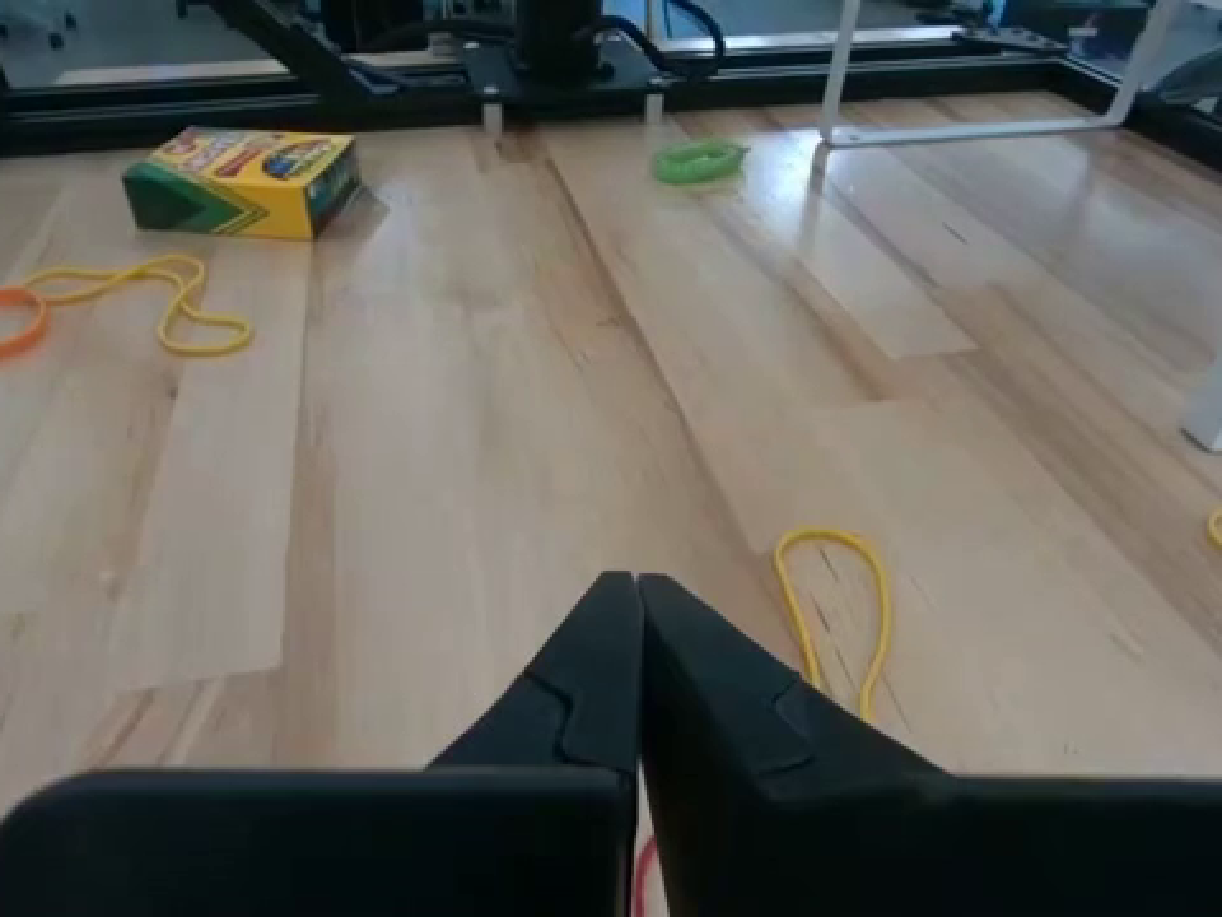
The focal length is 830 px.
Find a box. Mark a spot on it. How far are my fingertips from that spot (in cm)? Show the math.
Where the fingertips would meet: pixel (648, 603), depth ≈ 10.9 cm
Box: pixel (227, 182), depth ≈ 40.0 cm
Ahead = object depth - fingertip depth = 40.0 - 10.9 = 29.1 cm
Right of the fingertips ≈ -17.7 cm
Down from the fingertips ≈ -15.5 cm
Total distance = sqrt(ahead^2 + right^2 + down^2) = sqrt(29.1^2 + (-17.7)^2 + (-15.5)^2) = 37.4 cm
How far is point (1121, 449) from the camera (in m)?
0.290
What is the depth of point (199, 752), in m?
0.200
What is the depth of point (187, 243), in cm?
40.9
